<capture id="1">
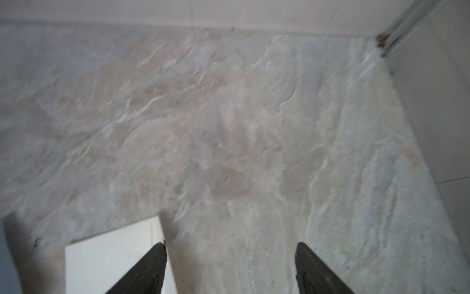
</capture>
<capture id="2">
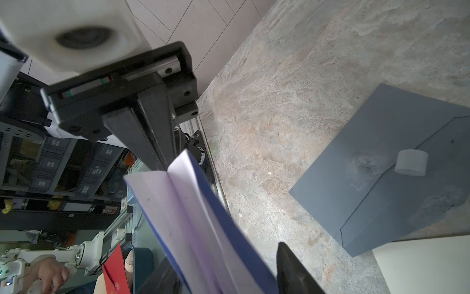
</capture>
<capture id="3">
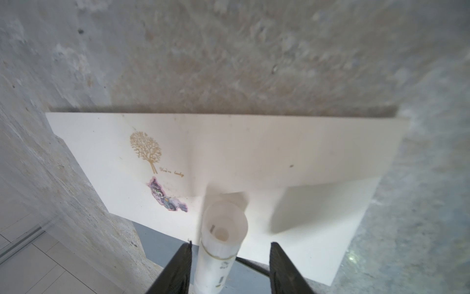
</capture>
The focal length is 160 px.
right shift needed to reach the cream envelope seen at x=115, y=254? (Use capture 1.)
No.
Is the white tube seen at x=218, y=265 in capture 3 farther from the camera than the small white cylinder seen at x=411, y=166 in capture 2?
No.
